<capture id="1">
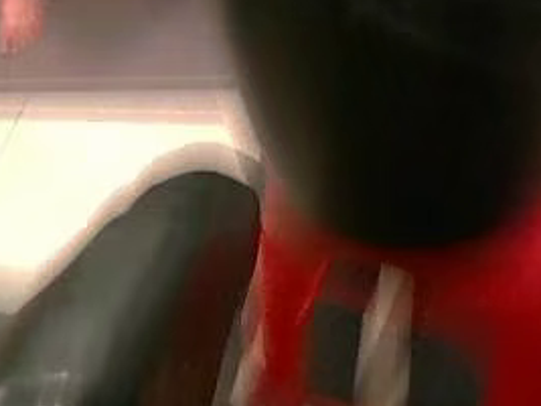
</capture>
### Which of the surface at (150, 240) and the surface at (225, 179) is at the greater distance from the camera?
surface at (225, 179)

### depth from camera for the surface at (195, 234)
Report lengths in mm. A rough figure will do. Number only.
82

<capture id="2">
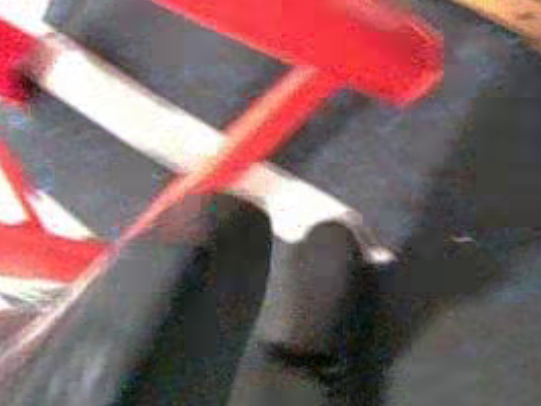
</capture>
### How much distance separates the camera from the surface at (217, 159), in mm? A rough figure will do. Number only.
606

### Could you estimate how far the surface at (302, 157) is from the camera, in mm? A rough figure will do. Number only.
735

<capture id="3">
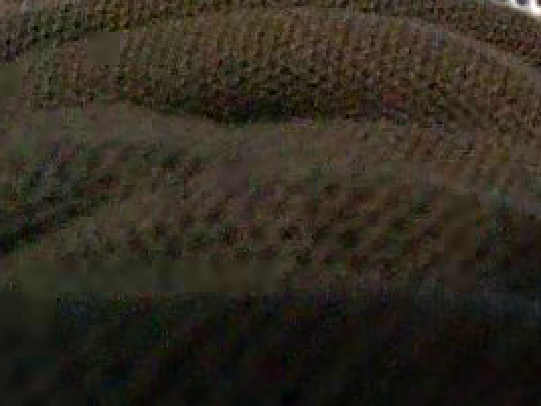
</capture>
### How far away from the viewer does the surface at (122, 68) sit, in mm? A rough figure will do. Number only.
72

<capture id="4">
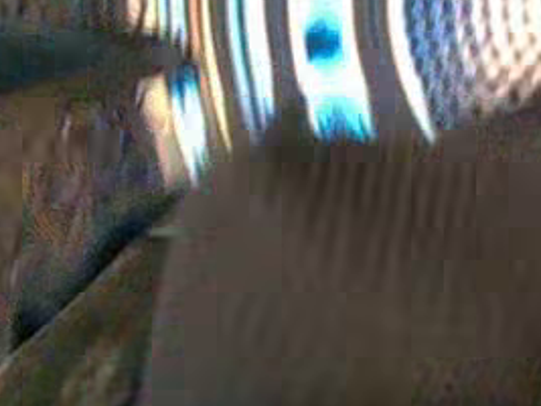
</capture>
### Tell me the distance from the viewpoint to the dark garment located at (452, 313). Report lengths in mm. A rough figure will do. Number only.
57

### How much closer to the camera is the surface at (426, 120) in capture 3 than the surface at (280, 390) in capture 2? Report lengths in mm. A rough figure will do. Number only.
496

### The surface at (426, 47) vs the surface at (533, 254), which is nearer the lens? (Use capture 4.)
surface at (533, 254)

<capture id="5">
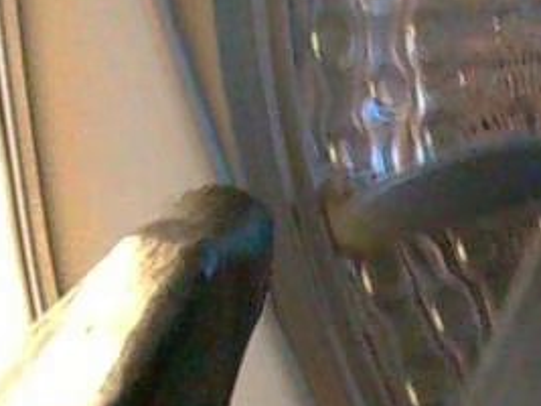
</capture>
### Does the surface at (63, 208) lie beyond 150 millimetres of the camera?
yes

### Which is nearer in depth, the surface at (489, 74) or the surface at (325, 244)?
surface at (325, 244)

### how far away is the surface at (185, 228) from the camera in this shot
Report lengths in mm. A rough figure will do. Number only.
82

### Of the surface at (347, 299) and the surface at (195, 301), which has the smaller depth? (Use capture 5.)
surface at (195, 301)

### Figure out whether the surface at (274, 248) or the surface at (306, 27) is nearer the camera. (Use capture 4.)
surface at (274, 248)

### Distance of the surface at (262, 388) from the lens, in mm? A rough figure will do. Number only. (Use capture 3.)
62

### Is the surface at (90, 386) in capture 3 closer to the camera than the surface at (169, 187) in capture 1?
yes

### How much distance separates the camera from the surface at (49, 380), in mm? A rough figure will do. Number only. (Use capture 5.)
67

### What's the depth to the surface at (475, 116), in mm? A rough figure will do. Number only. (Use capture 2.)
669

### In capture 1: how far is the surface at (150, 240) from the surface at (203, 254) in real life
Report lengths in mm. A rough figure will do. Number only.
6

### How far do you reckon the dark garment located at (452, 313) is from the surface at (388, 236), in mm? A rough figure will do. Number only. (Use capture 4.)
7

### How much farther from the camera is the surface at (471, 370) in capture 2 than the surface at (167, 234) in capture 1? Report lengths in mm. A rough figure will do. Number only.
568

